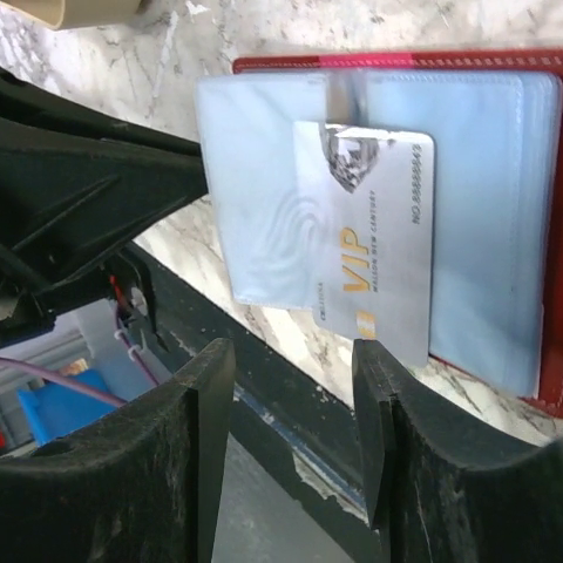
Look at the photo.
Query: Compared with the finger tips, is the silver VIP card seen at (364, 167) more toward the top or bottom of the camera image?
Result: Top.
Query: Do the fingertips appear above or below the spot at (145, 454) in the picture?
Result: Above.
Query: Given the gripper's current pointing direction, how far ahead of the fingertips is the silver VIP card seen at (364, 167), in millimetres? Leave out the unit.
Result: 54
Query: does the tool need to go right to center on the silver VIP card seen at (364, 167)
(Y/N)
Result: Y.
